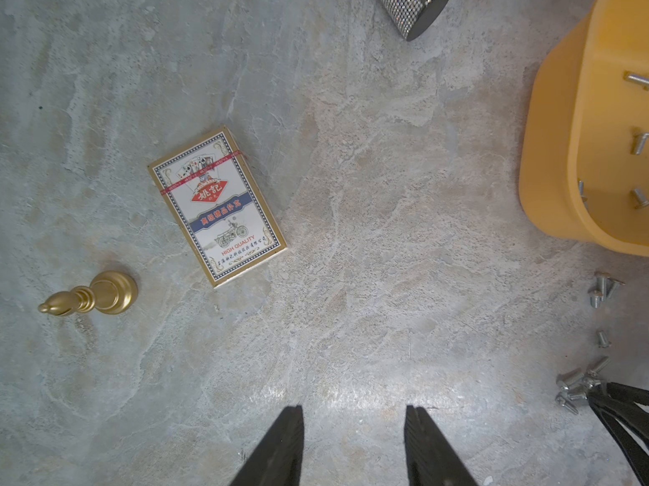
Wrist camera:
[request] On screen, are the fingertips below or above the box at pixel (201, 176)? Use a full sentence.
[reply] In the picture, the fingertips are below the box at pixel (201, 176).
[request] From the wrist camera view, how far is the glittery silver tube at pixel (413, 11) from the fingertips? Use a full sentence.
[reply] From the fingertips, the distance to the glittery silver tube at pixel (413, 11) comes to 21.8 cm.
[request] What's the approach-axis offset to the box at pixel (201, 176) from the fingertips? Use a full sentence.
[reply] The approach depth from the fingertips to the box at pixel (201, 176) is about 12.5 cm.
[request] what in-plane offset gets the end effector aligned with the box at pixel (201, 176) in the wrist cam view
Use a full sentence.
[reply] The gripper is lined up with the box at pixel (201, 176) once it moves 10.4 cm to the left and 4.7 cm up.
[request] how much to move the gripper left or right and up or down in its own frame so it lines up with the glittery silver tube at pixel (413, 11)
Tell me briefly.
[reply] Shift 3.5 cm to the right and 13.8 cm up.
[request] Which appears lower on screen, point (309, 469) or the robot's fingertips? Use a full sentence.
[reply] In the image, point (309, 469) appears lower than the robot's fingertips.
